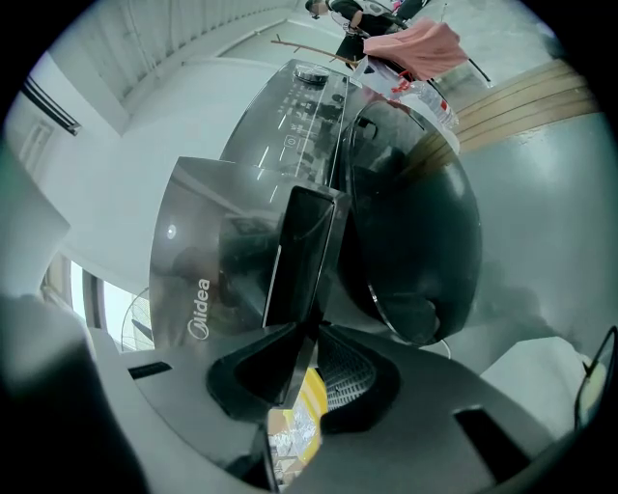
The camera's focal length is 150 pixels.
The distance between the lens and the drawer at pixel (304, 251) is 10.4 centimeters.
Relative to the camera, the washer at pixel (208, 260) sits at a depth of 9.6 centimeters.
A string stretched from the drawer at pixel (304, 251) to the washer at pixel (208, 260) would measure 7.3 centimeters.
In this image, the depth of the spot at pixel (366, 354) is roughly 6.1 centimeters.
